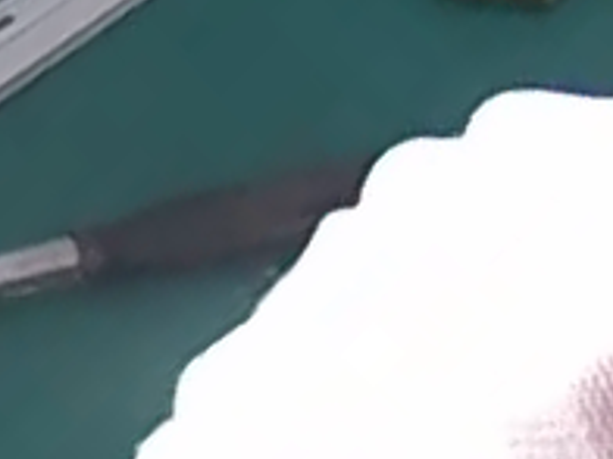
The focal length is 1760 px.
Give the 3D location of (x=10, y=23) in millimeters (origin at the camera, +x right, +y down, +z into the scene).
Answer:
(-100, -70, 590)

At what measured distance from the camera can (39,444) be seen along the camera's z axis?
1.660 ft

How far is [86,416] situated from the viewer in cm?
50.9

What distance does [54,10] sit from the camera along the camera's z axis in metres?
0.606

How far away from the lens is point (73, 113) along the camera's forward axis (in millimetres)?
616

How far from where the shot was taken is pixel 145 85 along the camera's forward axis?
0.623m

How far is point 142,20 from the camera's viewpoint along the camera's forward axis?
0.624 meters

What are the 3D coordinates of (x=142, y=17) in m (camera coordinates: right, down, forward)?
(-0.058, -0.076, 0.624)

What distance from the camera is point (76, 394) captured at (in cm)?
50.8

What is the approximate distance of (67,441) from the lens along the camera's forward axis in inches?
19.99

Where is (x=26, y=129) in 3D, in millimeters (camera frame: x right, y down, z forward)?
(-98, -35, 613)

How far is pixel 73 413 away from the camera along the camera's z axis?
1.666 ft
